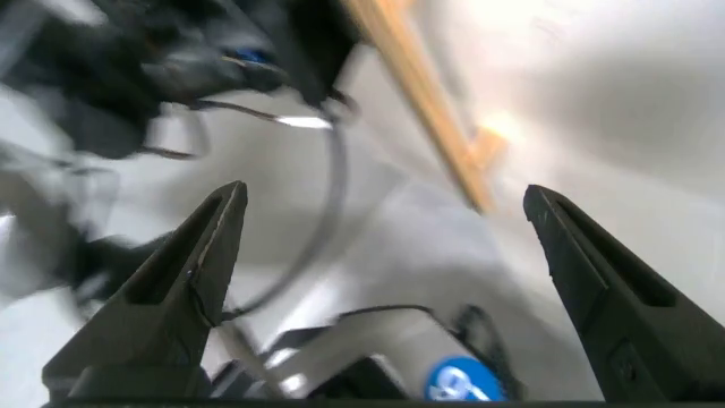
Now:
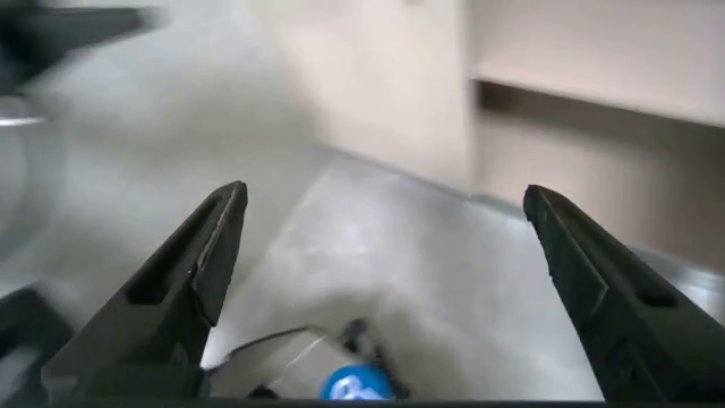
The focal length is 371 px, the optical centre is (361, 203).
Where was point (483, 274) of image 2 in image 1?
[564, 354]
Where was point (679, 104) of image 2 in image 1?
out of view
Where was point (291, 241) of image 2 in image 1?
[353, 262]
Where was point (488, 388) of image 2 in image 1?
out of view
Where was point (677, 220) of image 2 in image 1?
out of view
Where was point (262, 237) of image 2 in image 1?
[322, 256]
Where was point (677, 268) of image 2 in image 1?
out of view
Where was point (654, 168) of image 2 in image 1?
out of view
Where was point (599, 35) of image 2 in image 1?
out of view
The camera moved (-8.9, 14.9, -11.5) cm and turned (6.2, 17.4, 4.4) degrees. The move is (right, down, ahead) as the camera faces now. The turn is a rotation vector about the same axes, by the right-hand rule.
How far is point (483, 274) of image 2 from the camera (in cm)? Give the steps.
Same point in image 1: (564, 354)
Lens distortion: small
With the camera's turn undone = (564, 354) rotated by (-6.2, -17.4, -4.4) degrees = (452, 372)
Disparity in y = 372 - 274 = 98 px
Pixels from centre = 372 - 203 = 169 px
Depth = (focal length * move down - pixels from centre * move ahead) / disparity = (371 * 14.9 - 169 * (-11.5)) / 98 = (5527.9 - (-1943.5)) / 98 = 7471.4 / 98 = 76.2 cm
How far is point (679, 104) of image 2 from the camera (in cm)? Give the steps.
Same point in image 1: out of view, so can't triangulate
Depth by eye ~ 40.8 cm
